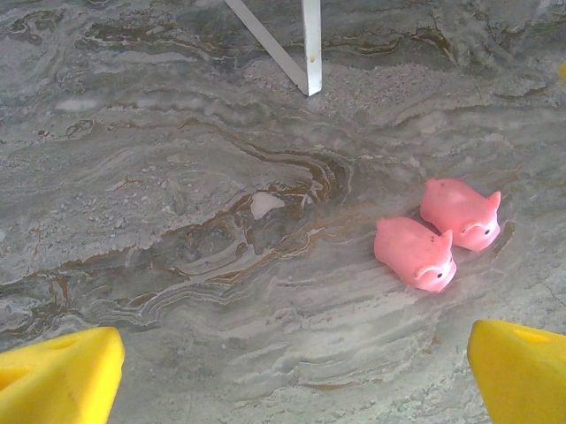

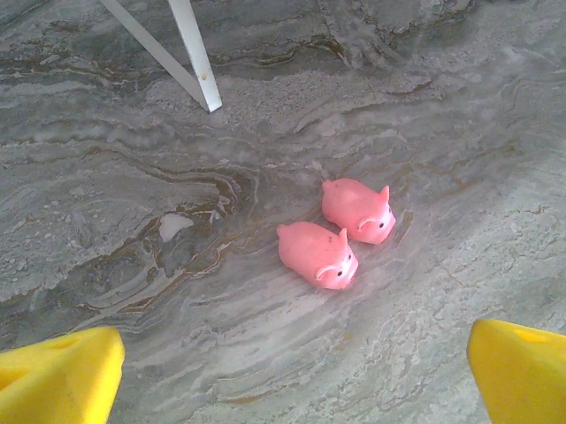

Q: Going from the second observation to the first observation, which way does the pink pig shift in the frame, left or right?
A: Right
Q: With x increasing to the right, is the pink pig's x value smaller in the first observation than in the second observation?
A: No
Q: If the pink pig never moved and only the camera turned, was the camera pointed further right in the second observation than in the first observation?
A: Yes
